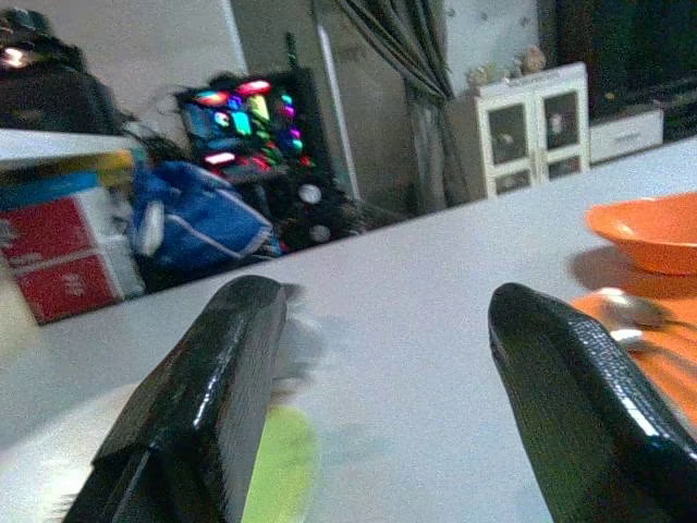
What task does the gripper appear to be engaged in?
Handling or arranging tableware
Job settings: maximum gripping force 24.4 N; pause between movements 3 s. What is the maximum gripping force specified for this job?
The maximum gripping force specified is 24.4 N.
Tell me by how much the spot at pixel (614,298) is farther from the camera than the spot at pixel (504,365). Report lengths in m. Roughly is fine.
0.31 m
Looking at this photo, what's the depth of the spot at pixel (670,396)? Report lengths in m. Roughly is fine.
0.30 m
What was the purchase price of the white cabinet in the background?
The photo does not show what the cabinet cost, so I cannot tell its price.
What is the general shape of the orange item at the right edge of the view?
A rounded, shallow bowl shape
